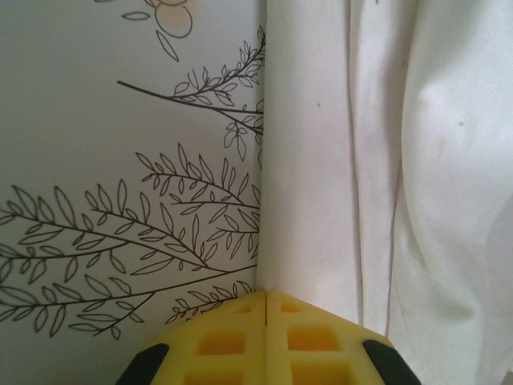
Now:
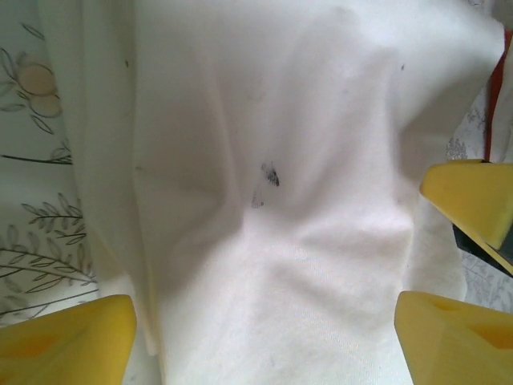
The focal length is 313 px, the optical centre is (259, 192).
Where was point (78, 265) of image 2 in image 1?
[192, 244]
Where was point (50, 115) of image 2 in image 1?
[176, 34]
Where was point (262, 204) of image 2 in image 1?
moved
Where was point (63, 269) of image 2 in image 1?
[175, 248]
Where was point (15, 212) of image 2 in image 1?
[127, 164]
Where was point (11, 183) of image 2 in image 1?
[125, 121]
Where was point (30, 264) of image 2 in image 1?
[138, 237]
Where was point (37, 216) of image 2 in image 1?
[151, 171]
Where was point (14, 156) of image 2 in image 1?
[131, 83]
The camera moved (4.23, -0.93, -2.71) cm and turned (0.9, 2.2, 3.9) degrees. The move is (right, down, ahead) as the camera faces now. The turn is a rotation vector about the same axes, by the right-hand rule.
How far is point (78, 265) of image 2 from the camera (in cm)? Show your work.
Same point in image 1: (192, 244)
Lens distortion: small
Corrected for the turn = (192, 244) rotated by (-0.9, -2.2, -3.9) degrees = (183, 254)
Disparity in x = 183 - 78 = 105 px
Pixels from centre = 183 - 259 = -76 px
Depth = (focal length × move right - pixels from centre × move ahead) / disparity = (313 × 4.23 - (-76) × (-2.71)) / 105 = (1323.99 - 205.96) / 105 = 1118.03 / 105 = 10.6 cm
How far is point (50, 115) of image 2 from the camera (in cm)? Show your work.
Same point in image 1: (176, 34)
Lens distortion: small
Corrected for the turn = (176, 34) rotated by (-0.9, -2.2, -3.9) degrees = (153, 45)
Disparity in x = 153 - 50 = 103 px
Pixels from centre = 153 - 259 = -106 px
Depth = (focal length × move right - pixels from centre × move ahead) / disparity = (313 × 4.23 - (-106) × (-2.71)) / 103 = (1323.99 - 287.26) / 103 = 1036.73 / 103 = 10.1 cm
